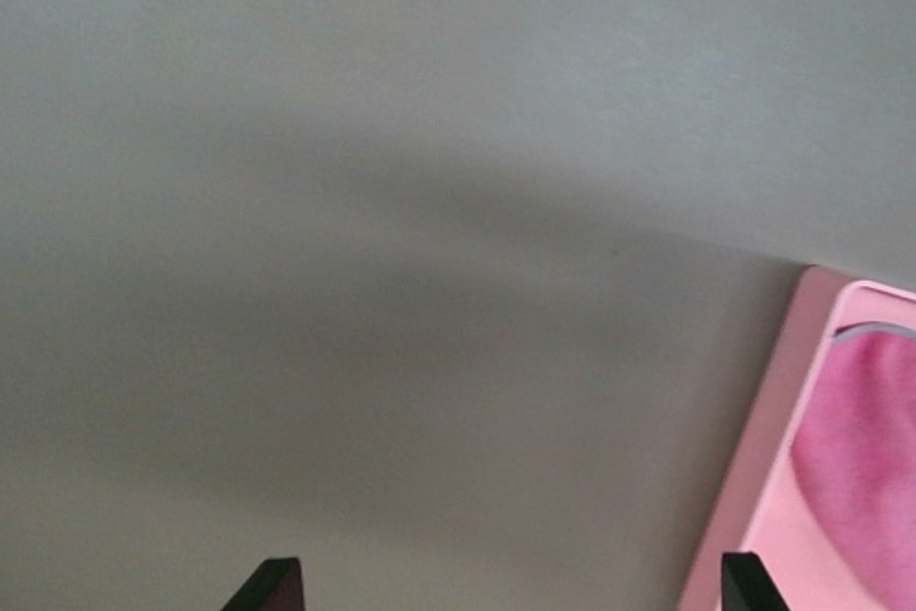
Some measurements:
Input: how much left or right till im lined up with the cloth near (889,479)
Output: right by 0.247 meters
Input: From the tips of the fingers, how far forward along the approach axis is the cloth?
Output: 0.329 meters
Input: I want to know the distance between the gripper fingertips and the bin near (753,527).
Output: 0.321 meters
